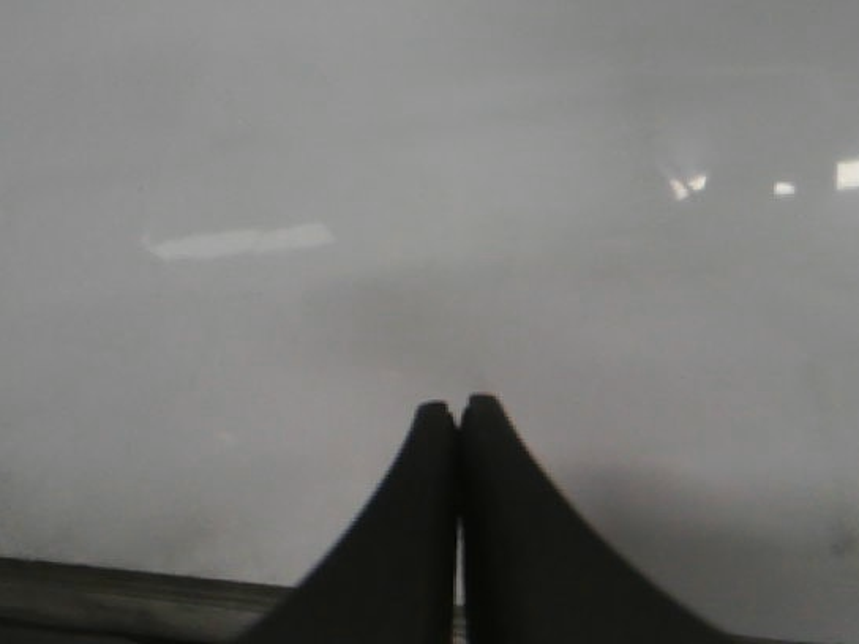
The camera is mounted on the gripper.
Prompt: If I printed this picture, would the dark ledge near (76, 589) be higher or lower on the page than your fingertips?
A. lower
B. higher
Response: A

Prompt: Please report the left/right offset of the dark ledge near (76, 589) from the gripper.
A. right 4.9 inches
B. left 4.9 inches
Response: B

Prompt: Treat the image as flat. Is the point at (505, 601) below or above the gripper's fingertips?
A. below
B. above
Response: A

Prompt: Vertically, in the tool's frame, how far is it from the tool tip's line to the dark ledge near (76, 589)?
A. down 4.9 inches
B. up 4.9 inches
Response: A

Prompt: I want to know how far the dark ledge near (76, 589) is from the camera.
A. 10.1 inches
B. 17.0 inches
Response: A

